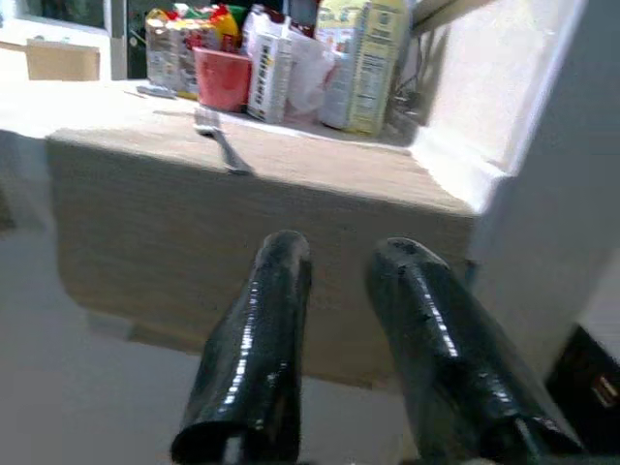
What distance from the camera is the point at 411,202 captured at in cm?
29.6

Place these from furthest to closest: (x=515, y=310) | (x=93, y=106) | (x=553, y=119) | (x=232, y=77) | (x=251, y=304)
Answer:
(x=232, y=77) → (x=93, y=106) → (x=515, y=310) → (x=553, y=119) → (x=251, y=304)

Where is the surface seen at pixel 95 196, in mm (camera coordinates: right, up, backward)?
(-169, 23, -306)

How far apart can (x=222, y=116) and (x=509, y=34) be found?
0.369 metres

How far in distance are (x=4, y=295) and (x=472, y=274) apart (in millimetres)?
435

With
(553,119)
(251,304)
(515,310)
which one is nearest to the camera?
(251,304)

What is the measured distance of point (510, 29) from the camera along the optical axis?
1.076 ft

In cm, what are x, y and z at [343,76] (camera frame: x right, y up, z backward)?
(5.5, 23.0, -59.3)

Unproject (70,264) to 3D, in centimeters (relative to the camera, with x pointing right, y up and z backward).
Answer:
(-20.4, -3.4, -33.0)

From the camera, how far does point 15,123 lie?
30.5cm

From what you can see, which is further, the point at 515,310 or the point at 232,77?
the point at 232,77

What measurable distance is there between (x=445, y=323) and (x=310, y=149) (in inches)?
14.62

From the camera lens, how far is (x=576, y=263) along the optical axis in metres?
0.302

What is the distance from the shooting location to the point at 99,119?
377 millimetres

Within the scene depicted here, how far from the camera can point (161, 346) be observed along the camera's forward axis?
37.9 cm

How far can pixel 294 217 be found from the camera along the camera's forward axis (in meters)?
0.303

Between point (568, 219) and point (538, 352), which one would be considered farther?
point (538, 352)

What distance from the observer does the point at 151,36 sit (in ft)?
2.276

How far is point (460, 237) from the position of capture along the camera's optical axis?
0.980 feet

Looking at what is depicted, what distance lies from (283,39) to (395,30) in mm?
172

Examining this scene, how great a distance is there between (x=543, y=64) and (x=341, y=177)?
16.6 centimetres

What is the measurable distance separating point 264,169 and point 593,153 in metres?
0.240

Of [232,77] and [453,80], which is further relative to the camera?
[232,77]
